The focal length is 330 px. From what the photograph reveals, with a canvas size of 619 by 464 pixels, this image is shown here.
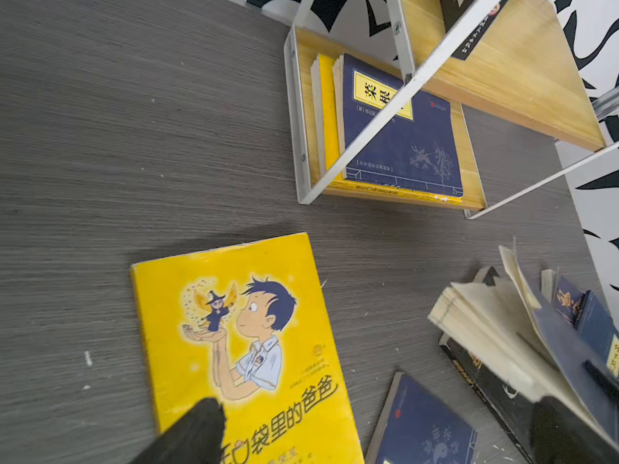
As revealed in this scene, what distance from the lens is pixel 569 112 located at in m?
0.293

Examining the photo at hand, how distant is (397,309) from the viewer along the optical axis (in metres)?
0.390

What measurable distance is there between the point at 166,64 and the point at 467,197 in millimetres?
393

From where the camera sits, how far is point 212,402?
0.326ft

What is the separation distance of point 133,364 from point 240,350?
0.244 feet

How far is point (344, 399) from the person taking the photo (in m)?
0.313

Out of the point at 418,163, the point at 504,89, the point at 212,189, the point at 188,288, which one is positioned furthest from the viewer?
the point at 418,163

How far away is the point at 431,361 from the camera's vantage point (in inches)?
15.19

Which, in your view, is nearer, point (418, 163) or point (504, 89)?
point (504, 89)

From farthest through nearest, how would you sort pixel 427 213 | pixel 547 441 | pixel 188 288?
pixel 427 213
pixel 188 288
pixel 547 441

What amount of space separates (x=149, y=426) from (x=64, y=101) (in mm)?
254

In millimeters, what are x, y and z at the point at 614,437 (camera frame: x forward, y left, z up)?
(181, -194, -125)

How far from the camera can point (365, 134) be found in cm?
25.6

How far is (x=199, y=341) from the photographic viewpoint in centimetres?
29.0

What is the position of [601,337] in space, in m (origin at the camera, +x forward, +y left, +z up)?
(0.506, -0.517, -0.177)

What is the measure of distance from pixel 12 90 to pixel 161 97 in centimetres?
10.0

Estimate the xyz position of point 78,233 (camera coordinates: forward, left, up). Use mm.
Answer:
(296, 171, -1)

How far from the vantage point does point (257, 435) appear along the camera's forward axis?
28.3 cm

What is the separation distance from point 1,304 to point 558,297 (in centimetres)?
67.6

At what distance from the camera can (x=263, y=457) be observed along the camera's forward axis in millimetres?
279

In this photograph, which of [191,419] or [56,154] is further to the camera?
[56,154]

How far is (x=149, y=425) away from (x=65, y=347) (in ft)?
0.253

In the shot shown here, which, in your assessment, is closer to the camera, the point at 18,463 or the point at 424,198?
the point at 18,463
